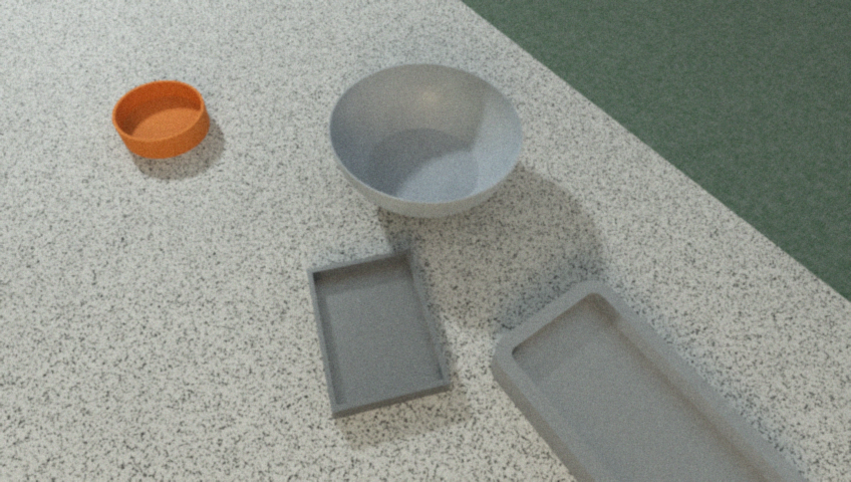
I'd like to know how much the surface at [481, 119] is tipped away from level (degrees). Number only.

55

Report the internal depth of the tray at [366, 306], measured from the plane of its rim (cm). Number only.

1

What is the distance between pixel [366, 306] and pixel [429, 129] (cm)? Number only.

15

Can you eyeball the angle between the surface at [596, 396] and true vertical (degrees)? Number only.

90

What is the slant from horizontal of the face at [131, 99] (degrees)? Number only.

89

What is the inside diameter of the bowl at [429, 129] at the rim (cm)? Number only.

13

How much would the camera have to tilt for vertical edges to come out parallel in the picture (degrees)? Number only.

56

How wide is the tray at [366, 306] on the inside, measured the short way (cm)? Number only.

6

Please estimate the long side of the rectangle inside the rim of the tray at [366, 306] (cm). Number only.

9

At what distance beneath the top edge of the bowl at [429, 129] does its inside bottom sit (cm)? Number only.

4

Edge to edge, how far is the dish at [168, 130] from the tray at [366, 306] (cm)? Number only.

15

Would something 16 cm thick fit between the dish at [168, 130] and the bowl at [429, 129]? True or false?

false

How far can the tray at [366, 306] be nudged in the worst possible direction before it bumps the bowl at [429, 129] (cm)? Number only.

2

